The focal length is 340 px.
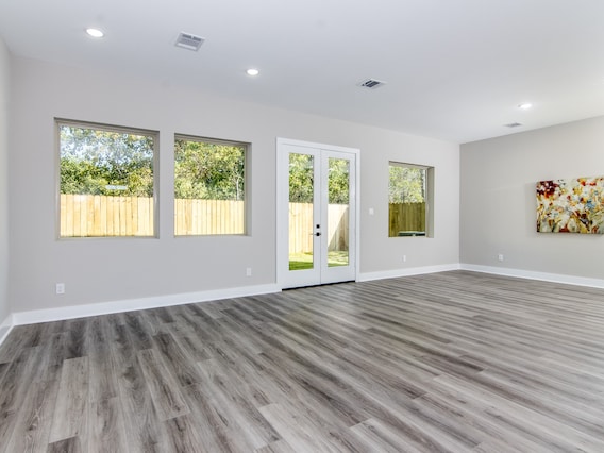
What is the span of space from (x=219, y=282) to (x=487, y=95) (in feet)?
14.9

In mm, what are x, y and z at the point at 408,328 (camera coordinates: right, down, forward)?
(1104, 1055, 3612)

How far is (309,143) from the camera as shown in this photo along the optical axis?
224 inches

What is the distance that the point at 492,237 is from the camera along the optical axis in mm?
7382

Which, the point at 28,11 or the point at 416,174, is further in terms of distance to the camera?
the point at 416,174

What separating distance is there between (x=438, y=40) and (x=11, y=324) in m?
5.14

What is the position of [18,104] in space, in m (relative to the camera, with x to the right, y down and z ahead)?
(-3.02, -1.30, 3.52)

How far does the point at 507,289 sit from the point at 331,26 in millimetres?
4915

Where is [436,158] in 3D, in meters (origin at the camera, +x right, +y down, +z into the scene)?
(2.89, -1.46, 7.54)

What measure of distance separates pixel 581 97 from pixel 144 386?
631cm

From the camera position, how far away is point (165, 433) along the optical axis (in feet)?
5.78

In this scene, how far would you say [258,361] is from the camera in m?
2.72

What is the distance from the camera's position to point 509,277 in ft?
22.9

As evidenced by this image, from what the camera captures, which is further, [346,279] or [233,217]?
[346,279]

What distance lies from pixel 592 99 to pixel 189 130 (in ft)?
18.6

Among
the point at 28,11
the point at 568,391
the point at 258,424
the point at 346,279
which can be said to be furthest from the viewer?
the point at 346,279

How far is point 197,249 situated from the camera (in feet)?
15.1

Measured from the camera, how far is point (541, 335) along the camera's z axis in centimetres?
346

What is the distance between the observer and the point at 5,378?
233 centimetres

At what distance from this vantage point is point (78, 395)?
2.12 meters

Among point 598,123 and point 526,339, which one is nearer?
point 526,339

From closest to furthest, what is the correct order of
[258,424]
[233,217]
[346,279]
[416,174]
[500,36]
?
[258,424], [500,36], [233,217], [346,279], [416,174]

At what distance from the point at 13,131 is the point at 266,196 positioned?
309cm
